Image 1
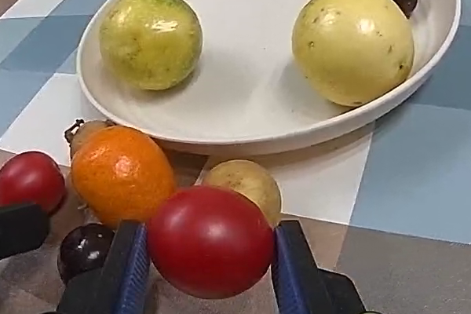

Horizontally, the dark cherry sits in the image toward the left.
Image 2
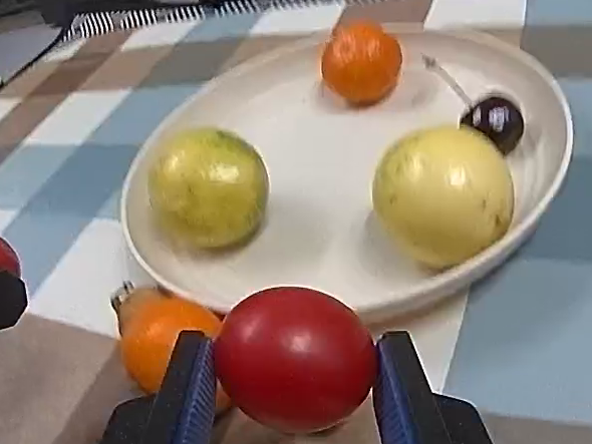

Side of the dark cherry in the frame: right.
